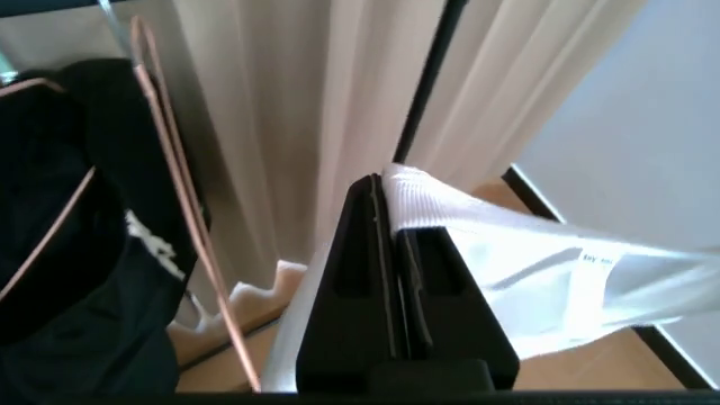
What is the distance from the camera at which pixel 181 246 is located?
0.538 metres

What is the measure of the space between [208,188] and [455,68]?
2.038 ft

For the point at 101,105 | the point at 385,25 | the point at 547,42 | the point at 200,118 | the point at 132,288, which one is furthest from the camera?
the point at 547,42

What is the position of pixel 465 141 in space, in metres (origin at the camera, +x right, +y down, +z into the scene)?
(0.368, -0.205, 1.251)

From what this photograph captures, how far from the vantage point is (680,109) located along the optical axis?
3.500 feet

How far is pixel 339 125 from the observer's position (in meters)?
0.870

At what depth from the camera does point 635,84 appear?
3.736 feet

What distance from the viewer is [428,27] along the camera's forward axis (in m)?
0.703

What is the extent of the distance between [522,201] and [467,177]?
33.7cm

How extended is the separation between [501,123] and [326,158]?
2.411ft

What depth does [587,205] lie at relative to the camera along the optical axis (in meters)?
1.424

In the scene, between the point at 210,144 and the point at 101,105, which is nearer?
the point at 101,105

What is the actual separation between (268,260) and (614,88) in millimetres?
1252

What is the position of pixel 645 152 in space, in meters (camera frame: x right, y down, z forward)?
(0.934, -0.158, 1.183)

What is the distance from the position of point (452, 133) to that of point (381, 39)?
50.7cm

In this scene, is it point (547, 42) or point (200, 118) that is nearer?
point (200, 118)

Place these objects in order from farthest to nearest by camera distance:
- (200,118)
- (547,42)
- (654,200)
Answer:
(654,200)
(547,42)
(200,118)

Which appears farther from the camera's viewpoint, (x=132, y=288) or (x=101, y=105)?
(x=132, y=288)

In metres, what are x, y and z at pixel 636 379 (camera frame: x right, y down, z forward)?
(1.025, 0.655, 1.338)

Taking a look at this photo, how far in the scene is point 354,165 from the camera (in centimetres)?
106.8

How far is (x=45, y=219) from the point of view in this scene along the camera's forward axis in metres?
0.338

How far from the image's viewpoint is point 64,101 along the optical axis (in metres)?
0.340

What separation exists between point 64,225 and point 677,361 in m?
1.825
